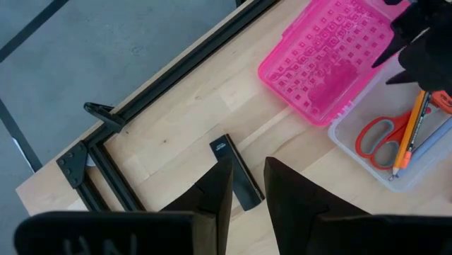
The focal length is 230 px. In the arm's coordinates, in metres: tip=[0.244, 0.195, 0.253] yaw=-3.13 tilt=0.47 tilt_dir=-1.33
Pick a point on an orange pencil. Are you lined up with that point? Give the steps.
Orange pencil: pixel (419, 99)
Where the gripper would land: (254, 159)
Offset right in the image ≈ 0.246 m
Offset up in the image ≈ 0.086 m
Image right, in the arm's axes = (cos(yaw), sin(yaw)) = (cos(-3.13), sin(-3.13)) = (-1.000, -0.012)
Image up, in the arm's axes = (-sin(yaw), cos(yaw)) = (0.012, -1.000)
Move = offset right * image right + offset up * image up = 0.246 * (-1.000, -0.012) + 0.086 * (0.012, -1.000) = (-0.245, -0.089) m
Goal = tip + move = (0.244, 0.195) + (-0.245, -0.089) = (-0.001, 0.106) m
Distance to move = sqrt((-0.245)^2 + (-0.089)^2) = 0.261 m
Lined up (within 0.02 m)? 0.261 >= 0.02, so no
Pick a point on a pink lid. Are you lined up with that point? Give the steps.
Pink lid: pixel (316, 70)
Where the gripper would land: (254, 159)
Offset right in the image ≈ 0.102 m
Offset up in the image ≈ 0.142 m
Image right, in the arm's axes = (cos(yaw), sin(yaw)) = (cos(-3.13), sin(-3.13)) = (-1.000, -0.012)
Image up, in the arm's axes = (-sin(yaw), cos(yaw)) = (0.012, -1.000)
Move = offset right * image right + offset up * image up = 0.102 * (-1.000, -0.012) + 0.142 * (0.012, -1.000) = (-0.100, -0.143) m
Goal = tip + move = (0.244, 0.195) + (-0.100, -0.143) = (0.144, 0.052) m
Distance to move = sqrt((-0.100)^2 + (-0.143)^2) = 0.174 m
Lined up (within 0.02 m)? 0.174 >= 0.02, so no
